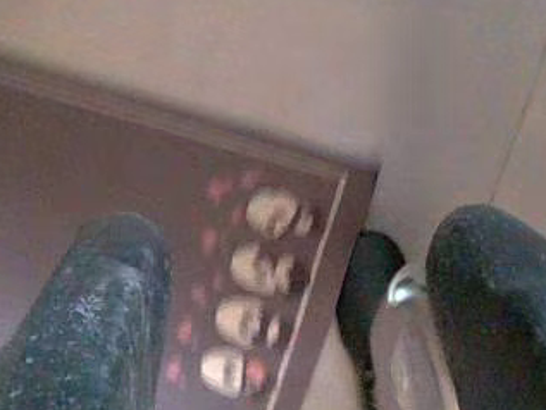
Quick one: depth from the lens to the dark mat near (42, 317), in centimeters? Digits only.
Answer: 6.7
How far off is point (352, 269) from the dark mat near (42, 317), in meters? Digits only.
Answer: 0.533
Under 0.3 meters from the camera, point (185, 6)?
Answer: nope
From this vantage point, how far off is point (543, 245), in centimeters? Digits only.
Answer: 8.4
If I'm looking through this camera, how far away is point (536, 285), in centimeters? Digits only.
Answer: 7.4
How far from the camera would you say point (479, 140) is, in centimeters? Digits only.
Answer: 59.6
